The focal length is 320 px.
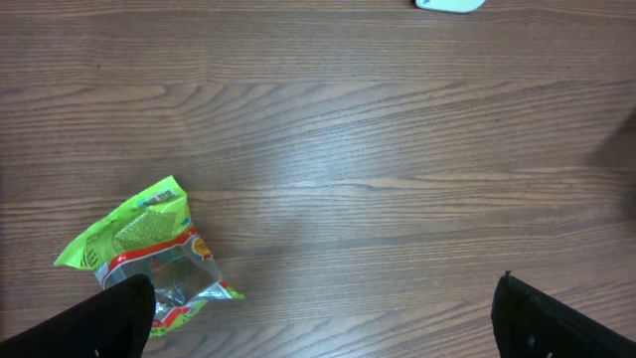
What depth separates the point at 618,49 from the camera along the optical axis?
0.462 m

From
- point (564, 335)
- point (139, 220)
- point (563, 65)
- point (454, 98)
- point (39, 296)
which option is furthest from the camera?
point (563, 65)

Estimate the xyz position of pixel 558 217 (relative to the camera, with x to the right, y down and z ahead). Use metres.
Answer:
(0.327, 0.051, 0.437)

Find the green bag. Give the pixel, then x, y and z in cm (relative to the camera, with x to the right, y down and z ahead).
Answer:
[139, 239], at (-17.3, 5.7, 30.8)

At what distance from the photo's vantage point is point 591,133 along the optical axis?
0.450m

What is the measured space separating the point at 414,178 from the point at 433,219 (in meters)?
0.057

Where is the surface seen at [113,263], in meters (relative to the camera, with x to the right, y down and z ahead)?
(-0.186, 0.075, 0.289)

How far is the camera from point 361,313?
0.390m

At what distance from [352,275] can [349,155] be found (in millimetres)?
146

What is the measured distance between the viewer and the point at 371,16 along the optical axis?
407 mm

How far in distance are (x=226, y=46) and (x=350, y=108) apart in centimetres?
16.5

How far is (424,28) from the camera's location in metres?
0.417

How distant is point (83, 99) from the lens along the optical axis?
1.156ft

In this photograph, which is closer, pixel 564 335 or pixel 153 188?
pixel 564 335

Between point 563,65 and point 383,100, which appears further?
point 563,65

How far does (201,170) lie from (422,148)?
0.890ft

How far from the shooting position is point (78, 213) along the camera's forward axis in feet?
1.138

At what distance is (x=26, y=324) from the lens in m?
0.335
